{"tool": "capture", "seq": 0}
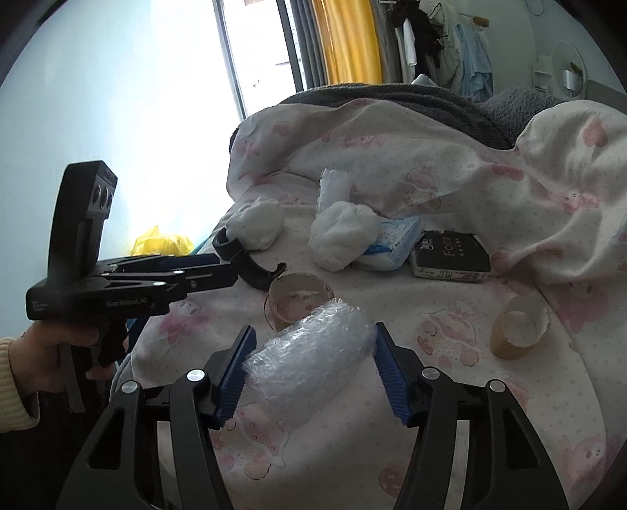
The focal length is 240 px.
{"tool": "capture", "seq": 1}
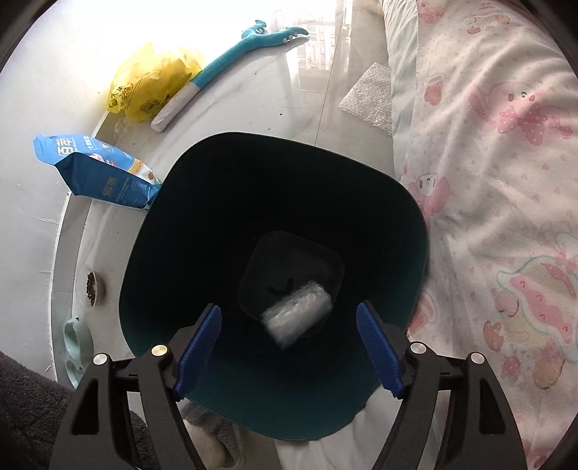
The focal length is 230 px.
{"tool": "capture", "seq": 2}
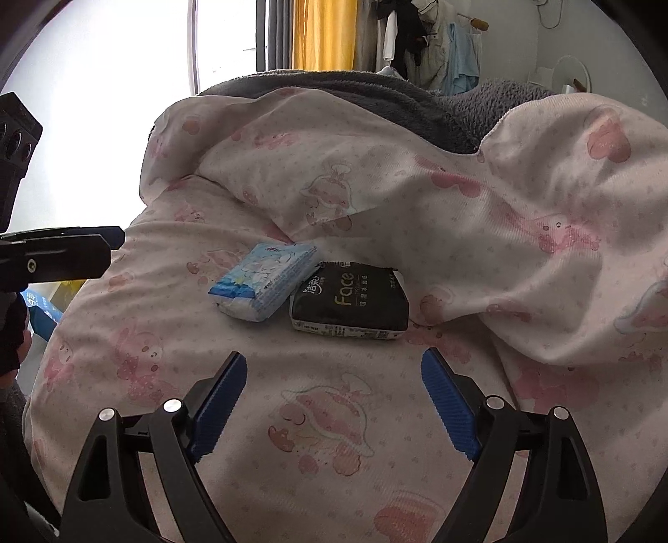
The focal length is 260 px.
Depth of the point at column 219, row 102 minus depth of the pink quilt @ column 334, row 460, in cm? 14.4cm.
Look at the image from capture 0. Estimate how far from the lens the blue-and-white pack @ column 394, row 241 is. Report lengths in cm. 20.2cm.
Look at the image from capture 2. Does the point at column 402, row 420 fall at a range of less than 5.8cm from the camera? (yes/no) No.
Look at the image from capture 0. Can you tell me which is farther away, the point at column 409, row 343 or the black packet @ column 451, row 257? The black packet @ column 451, row 257.
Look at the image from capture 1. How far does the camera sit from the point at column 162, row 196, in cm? 17.5cm.
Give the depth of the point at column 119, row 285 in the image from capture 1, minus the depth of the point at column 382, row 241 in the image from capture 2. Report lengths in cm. 27.6cm.
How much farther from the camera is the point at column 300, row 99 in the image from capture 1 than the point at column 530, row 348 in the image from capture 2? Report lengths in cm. 41.5cm.
